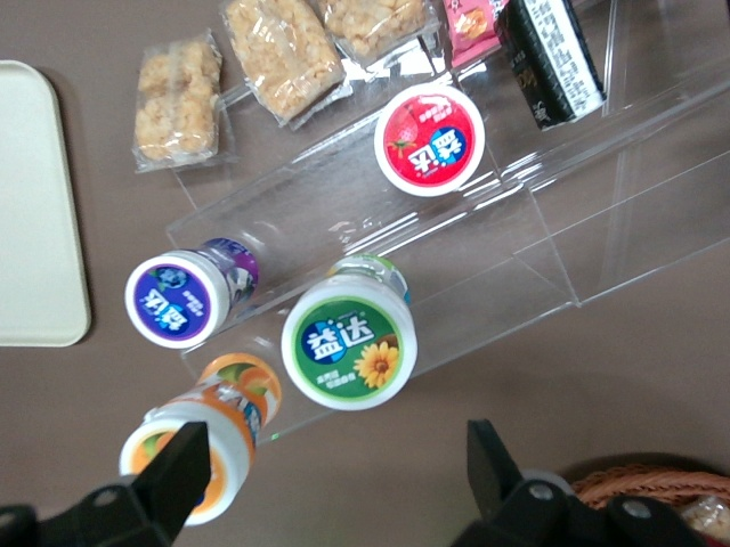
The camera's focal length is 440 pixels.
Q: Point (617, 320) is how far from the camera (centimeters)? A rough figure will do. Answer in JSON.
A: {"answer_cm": 40}
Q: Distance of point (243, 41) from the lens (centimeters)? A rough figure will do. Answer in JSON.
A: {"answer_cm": 35}
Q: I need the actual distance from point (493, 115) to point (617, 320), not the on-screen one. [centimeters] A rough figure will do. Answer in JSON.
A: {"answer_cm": 22}
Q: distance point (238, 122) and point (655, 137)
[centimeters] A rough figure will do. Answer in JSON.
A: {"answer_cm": 36}
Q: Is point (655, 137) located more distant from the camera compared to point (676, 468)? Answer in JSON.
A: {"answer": false}
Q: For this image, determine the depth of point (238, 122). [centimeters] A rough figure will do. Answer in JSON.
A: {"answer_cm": 39}
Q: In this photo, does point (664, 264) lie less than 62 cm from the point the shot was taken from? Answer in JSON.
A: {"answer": true}
